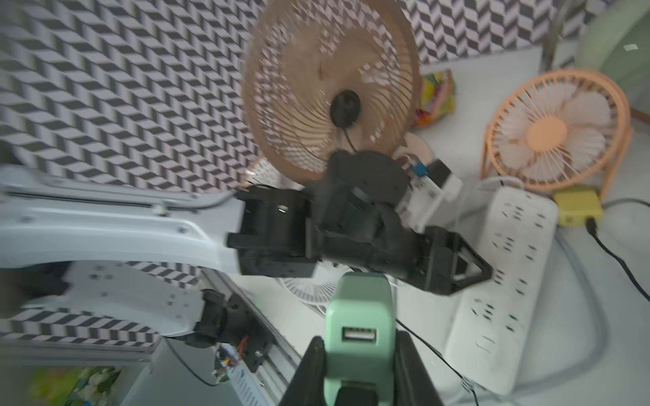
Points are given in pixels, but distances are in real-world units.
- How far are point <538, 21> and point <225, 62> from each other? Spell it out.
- Twenty-seven inches.
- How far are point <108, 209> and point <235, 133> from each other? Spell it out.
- Twenty inches.
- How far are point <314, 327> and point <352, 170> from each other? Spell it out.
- Thirteen inches.
